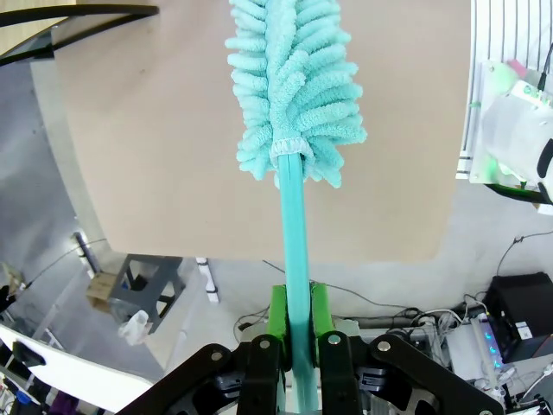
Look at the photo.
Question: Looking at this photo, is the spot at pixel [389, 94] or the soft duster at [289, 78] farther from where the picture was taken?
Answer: The spot at pixel [389, 94].

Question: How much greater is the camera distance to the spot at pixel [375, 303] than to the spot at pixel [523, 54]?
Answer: ~137.5 cm.

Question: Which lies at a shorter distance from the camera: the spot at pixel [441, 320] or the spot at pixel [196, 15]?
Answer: The spot at pixel [196, 15].

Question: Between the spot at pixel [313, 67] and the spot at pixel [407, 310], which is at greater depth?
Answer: The spot at pixel [407, 310].

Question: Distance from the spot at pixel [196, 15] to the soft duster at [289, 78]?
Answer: ~30.5 cm.

